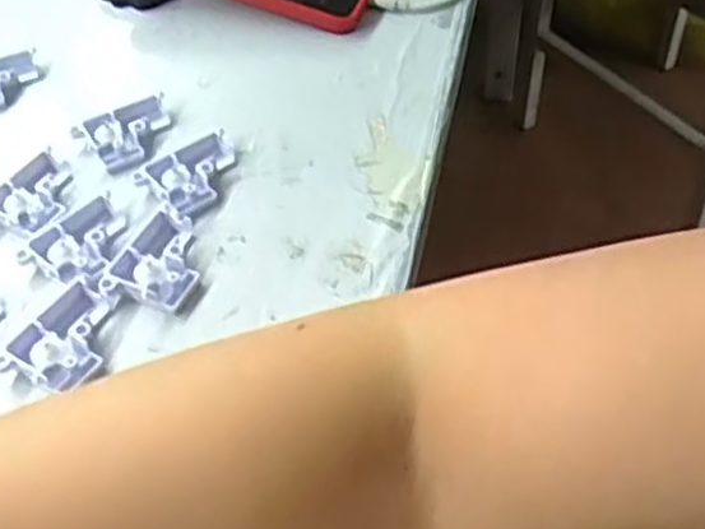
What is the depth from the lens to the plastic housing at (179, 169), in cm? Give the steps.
Edge pixels: (139, 184), (230, 141)
Real size across the view ~ 5.0 cm
Size in the image = sqrt((230 - 139)**2 + (184 - 141)**2) = 101 px
Focal length ~ 910 px
Depth = focal length * real size / size in the image = 910 * 5.0 / 101 = 45.0 cm
